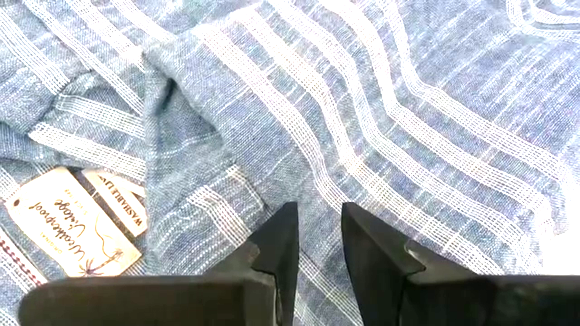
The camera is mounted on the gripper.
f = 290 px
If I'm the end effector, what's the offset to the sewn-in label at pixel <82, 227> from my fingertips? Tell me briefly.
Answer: About 9.4 centimeters left, 0.8 centimeters down and 0.4 centimeters forward.
